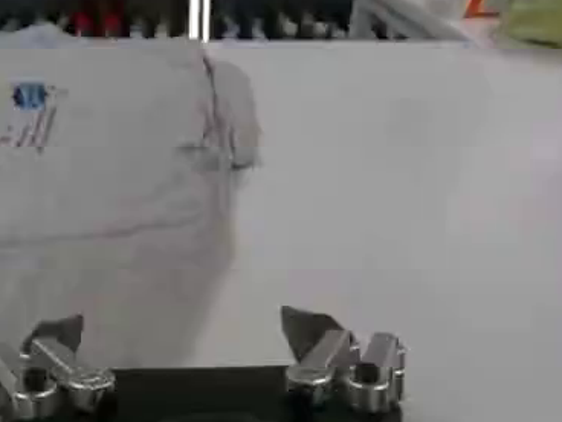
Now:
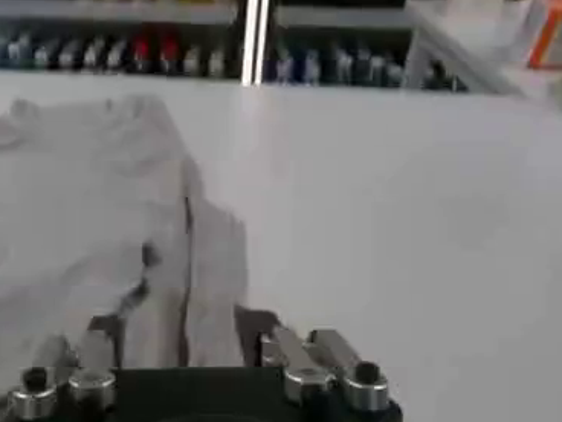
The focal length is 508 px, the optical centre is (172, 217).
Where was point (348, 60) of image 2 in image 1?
[293, 26]
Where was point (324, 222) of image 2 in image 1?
[291, 163]
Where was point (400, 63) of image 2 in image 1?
[344, 26]
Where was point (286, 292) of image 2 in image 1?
[260, 231]
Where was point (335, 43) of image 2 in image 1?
[279, 10]
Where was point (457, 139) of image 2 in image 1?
[410, 82]
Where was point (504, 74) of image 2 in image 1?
[446, 23]
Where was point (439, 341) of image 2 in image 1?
[416, 265]
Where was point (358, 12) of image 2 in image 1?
out of view
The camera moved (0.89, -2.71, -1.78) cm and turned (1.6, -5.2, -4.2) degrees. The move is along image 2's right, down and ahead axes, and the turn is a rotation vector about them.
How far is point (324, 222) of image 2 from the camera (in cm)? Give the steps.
In image 1: (291, 163)
Lens distortion: small
Without the rotation = (291, 163) rotated by (-1.6, 5.2, 4.2) degrees = (344, 187)
Parallax in y = 187 - 222 = -35 px
Pixels from centre = 187 - 217 = -30 px
Depth = (focal length * move down - pixels from centre * move ahead) / parallax = (508 * (-2.71) - (-30) * (-1.78)) / (-35) = (-1376.68 - 53.4) / (-35) = -1430.08 / (-35) = 40.9 cm
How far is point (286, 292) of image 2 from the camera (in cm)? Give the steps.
In image 1: (260, 231)
Lens distortion: small
Without the rotation = (260, 231) rotated by (-1.6, 5.2, 4.2) degrees = (307, 254)
Parallax in y = 254 - 292 = -38 px
Pixels from centre = 254 - 217 = 37 px
Depth = (focal length * move down - pixels from centre * move ahead) / parallax = (508 * (-2.71) - 37 * (-1.78)) / (-38) = (-1376.68 - (-65.86)) / (-38) = -1310.82 / (-38) = 34.5 cm
